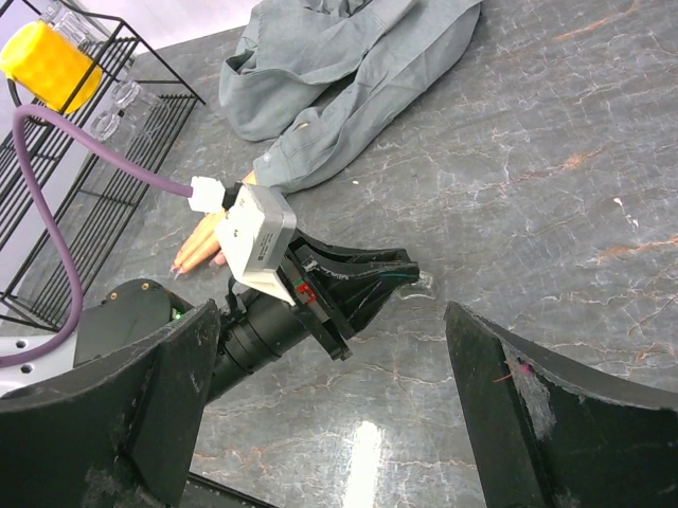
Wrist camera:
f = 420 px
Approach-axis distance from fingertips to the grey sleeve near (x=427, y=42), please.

40.8 centimeters

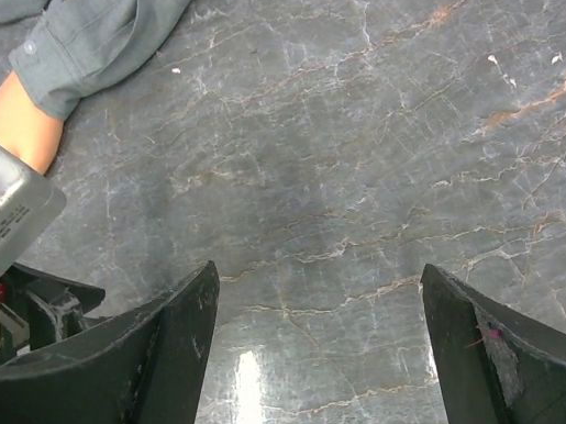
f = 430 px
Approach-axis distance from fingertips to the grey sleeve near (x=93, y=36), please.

25.6 centimeters

